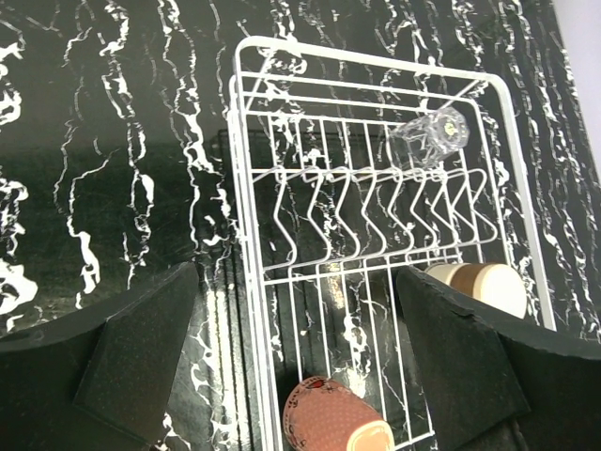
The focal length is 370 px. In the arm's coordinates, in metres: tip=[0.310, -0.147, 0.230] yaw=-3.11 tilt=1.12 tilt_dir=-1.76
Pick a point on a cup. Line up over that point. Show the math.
Cup: pixel (326, 417)
Where the gripper would land: (204, 292)
Offset right in the picture ≈ 0.086 m
Offset up in the picture ≈ -0.097 m
Picture right, in the arm's axes = (cos(yaw), sin(yaw)) = (cos(-3.11), sin(-3.11)) = (-1.000, -0.032)
Picture up, in the arm's axes = (-sin(yaw), cos(yaw)) = (0.032, -1.000)
Move = offset right · picture right + offset up · picture up = 0.086 · (-1.000, -0.032) + (-0.097) · (0.032, -1.000) = (-0.089, 0.094) m
Target = tip + move = (0.310, -0.147) + (-0.089, 0.094) = (0.221, -0.053) m
Distance to move = √((-0.089)² + 0.094²) = 0.129 m
Lined up before the move (within 0.02 m)? 0.129 ≥ 0.02, so no
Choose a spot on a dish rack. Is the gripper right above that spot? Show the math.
Dish rack: pixel (332, 215)
Where the gripper would land: (204, 292)
Offset right in the picture ≈ 0.138 m
Offset up in the picture ≈ 0.090 m
Picture right, in the arm's axes = (cos(yaw), sin(yaw)) = (cos(-3.11), sin(-3.11)) = (-1.000, -0.032)
Picture up, in the arm's axes = (-sin(yaw), cos(yaw)) = (0.032, -1.000)
Move = offset right · picture right + offset up · picture up = 0.138 · (-1.000, -0.032) + 0.090 · (0.032, -1.000) = (-0.135, -0.094) m
Target = tip + move = (0.310, -0.147) + (-0.135, -0.094) = (0.175, -0.241) m
Distance to move = √((-0.135)² + (-0.094)²) = 0.165 m
Lined up (within 0.02 m)? 0.165 ≥ 0.02, so no
